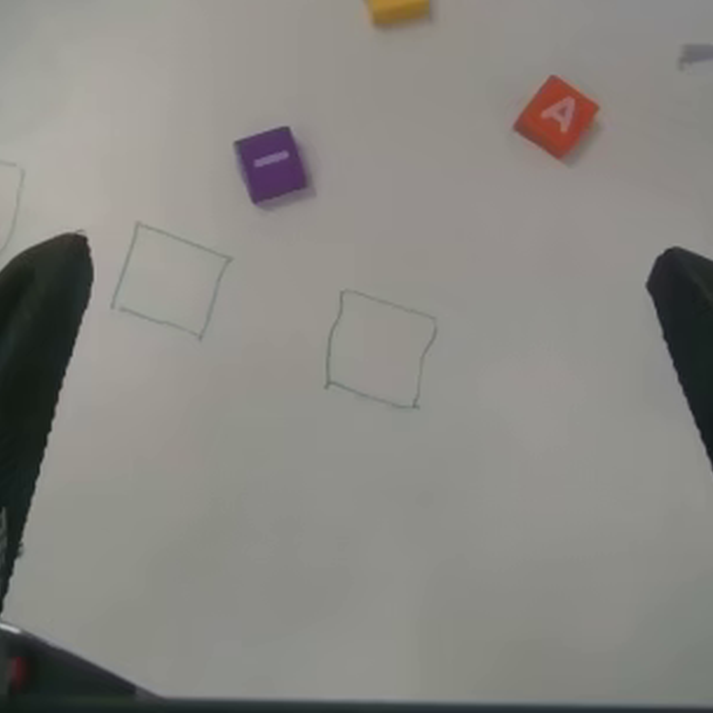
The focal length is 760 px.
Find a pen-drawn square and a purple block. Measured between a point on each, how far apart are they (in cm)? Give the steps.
Pen-drawn square: at (172, 268), depth ≈ 38.8 cm
Purple block: at (273, 165), depth ≈ 38.0 cm
Offset in the image plane ≈ 7.3 cm
Depth offset = 38.8 − 38.0 = 0.8 cm
Distance = √(offset in the image plane² + depth offset²) = √(7.3² + 0.8²) = 7.3 cm
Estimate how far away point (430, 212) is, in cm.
39.1
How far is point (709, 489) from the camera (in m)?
0.367
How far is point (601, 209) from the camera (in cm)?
39.0
